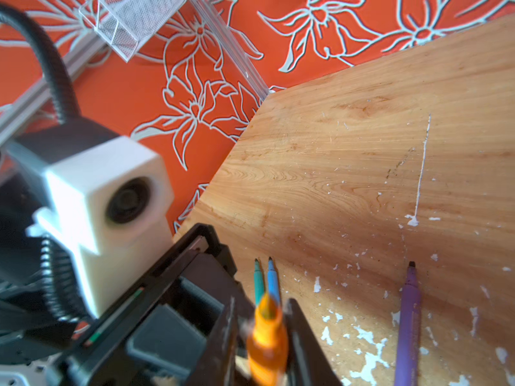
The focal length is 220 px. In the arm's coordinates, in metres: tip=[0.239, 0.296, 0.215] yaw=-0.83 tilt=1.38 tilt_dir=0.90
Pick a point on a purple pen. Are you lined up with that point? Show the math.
Purple pen: pixel (409, 317)
Where the gripper would land if it went straight down: (392, 379)
Gap right in the picture ≈ 0.034 m
Gap up in the picture ≈ 0.038 m
Picture right, in the arm's axes = (cos(yaw), sin(yaw)) = (cos(-0.83), sin(-0.83)) = (0.675, -0.738)
Picture up, in the arm's axes = (-sin(yaw), cos(yaw)) = (0.738, 0.675)
Move = gap right * picture right + gap up * picture up = 0.034 * (0.675, -0.738) + 0.038 * (0.738, 0.675) = (0.051, 0.001) m
Target = tip + move = (0.239, 0.296) + (0.051, 0.001) = (0.290, 0.297) m
Length of the move = sqrt(0.051^2 + 0.001^2) = 0.051 m
Lined up (within 0.02 m)? 0.051 >= 0.02, so no
